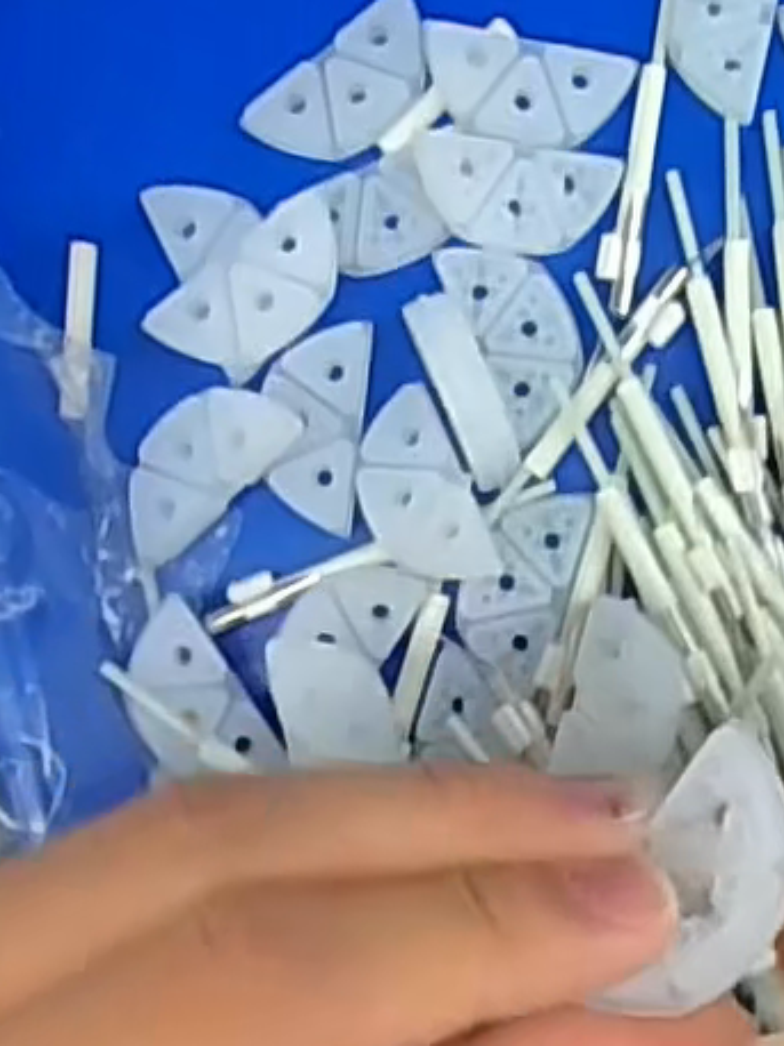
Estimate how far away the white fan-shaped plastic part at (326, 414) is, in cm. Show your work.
Edges: (347, 322), (324, 531)
Actual size ≈ 4.0 cm
Size in the image = sqrt((347 - 324)^2 + (531 - 322)^2) = 210 px
Focal length ≈ 1380 px
Distance from the camera = focal length * actual size / size in the image = 1380 * 4.0 / 210 = 26.3 cm
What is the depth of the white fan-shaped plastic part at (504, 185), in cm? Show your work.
Edges: (412, 151), (617, 189)
Actual size ≈ 3.8 cm
Size in the image = sqrt((617 - 412)^2 + (189 - 151)^2) = 208 px
Distance from the camera = focal length * actual size / size in the image = 1380 * 3.8 / 208 = 25.2 cm
